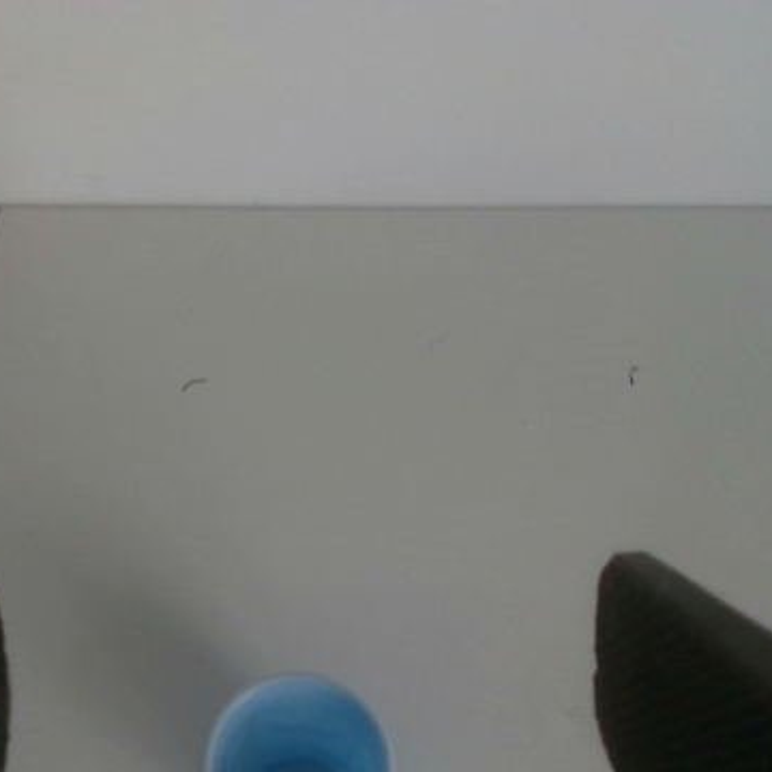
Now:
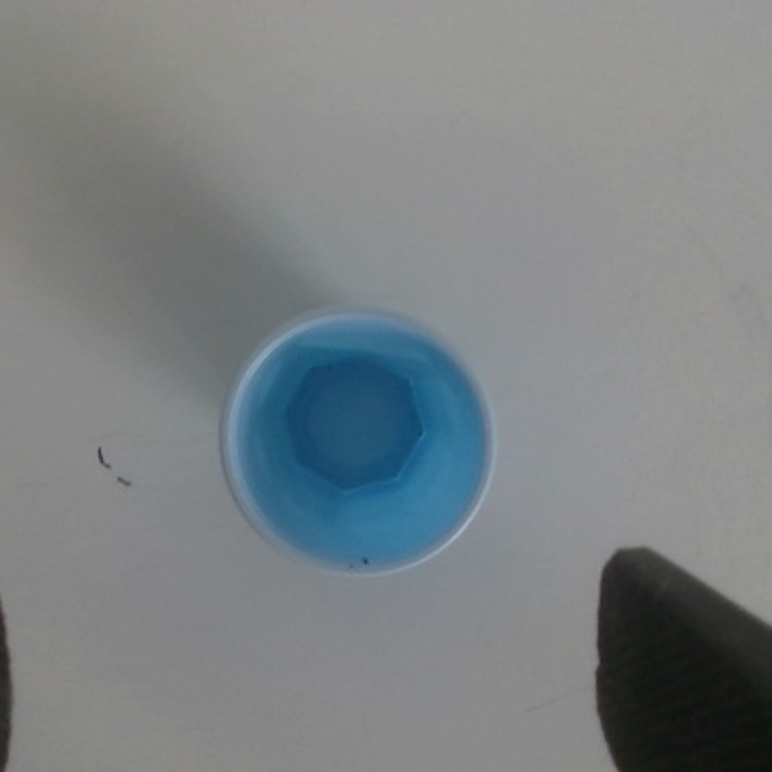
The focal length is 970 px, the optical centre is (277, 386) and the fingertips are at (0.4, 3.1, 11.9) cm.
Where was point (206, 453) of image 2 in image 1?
out of view
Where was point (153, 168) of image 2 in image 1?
[154, 608]
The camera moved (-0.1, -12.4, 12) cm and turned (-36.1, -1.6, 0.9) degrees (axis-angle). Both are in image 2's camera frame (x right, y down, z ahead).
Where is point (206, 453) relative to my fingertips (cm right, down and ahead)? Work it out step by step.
Match in image 1: out of view, so can't triangulate
Estimated depth ~ 33.5 cm
Right of the camera = (x - centre x) * depth / focal length = (206 - 277) * 33.5 / 970 = -2.5 cm
Down from the camera = (y - centre y) * depth / focal length = (453 - 386) * 33.5 / 970 = 2.3 cm
Offset = (right, down, depth) - fingertips = (-2.5, 2.3, 33.5) - (0.4, 3.1, 11.9) = (-2.9, -0.8, 21.6) cm
Is that point where the fingertips would close? no
